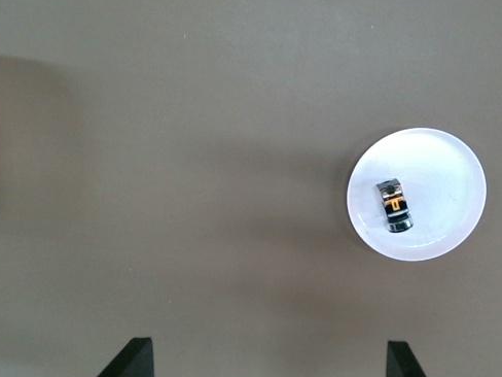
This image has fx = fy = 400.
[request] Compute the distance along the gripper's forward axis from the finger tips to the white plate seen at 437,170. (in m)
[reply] It's 0.383m.
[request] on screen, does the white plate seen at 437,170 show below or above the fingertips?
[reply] The white plate seen at 437,170 appears above the fingertips in the image.
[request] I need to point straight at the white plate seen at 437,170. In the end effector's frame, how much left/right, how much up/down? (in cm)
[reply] Shift 20.1cm right and 6.3cm up.
